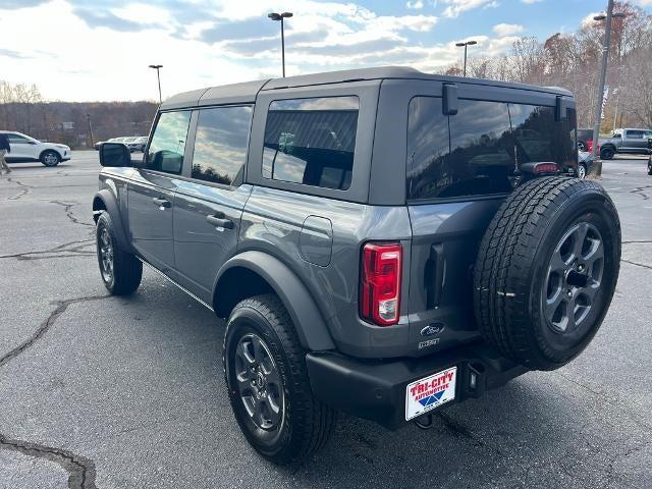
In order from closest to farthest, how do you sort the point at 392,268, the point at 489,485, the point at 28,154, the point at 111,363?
the point at 392,268, the point at 489,485, the point at 111,363, the point at 28,154

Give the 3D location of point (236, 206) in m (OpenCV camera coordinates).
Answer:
(-0.50, -0.21, 2.74)

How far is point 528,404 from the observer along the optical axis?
3.03m

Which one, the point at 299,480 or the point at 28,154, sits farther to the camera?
the point at 28,154

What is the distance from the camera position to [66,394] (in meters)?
3.15

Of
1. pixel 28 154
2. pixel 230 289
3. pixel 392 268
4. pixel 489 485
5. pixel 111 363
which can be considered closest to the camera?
pixel 392 268

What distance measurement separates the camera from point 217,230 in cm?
290

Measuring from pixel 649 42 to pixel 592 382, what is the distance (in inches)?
2199

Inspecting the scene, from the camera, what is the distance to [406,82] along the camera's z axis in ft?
6.74

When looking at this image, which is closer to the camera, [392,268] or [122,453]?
[392,268]

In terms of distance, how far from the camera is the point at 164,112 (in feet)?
13.1

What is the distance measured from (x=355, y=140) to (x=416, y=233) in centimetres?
49

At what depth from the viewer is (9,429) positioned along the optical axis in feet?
9.14

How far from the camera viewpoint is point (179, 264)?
11.6 ft

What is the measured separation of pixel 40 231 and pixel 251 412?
285 inches

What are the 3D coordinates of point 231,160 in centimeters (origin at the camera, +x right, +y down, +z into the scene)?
(-57, -51, 295)

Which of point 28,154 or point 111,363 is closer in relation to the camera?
point 111,363

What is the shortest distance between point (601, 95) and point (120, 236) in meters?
16.7

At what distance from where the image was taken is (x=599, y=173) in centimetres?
1742

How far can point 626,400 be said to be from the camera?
306 centimetres

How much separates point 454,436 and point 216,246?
5.75 feet

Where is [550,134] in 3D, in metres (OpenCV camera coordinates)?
(1.29, -0.63, 2.82)

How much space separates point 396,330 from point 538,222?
0.73 metres
